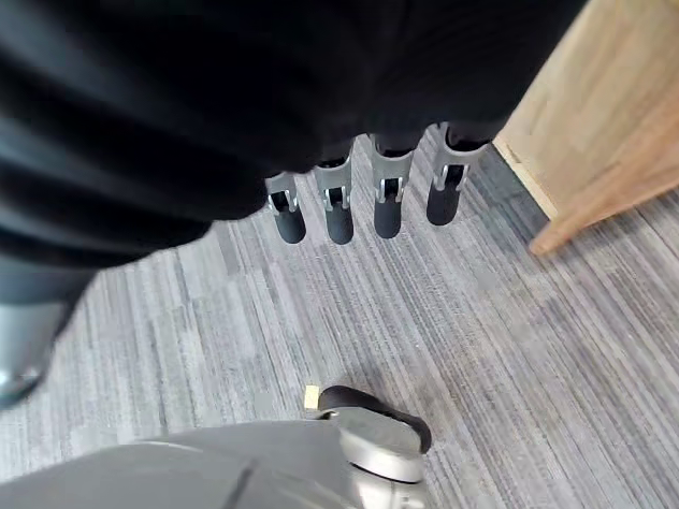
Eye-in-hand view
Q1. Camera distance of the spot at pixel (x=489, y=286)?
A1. 563 millimeters.

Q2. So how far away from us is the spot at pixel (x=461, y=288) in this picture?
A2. 568 millimeters.

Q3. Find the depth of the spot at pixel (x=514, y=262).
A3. 566 millimeters.

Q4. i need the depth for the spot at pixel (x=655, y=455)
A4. 481 millimeters.

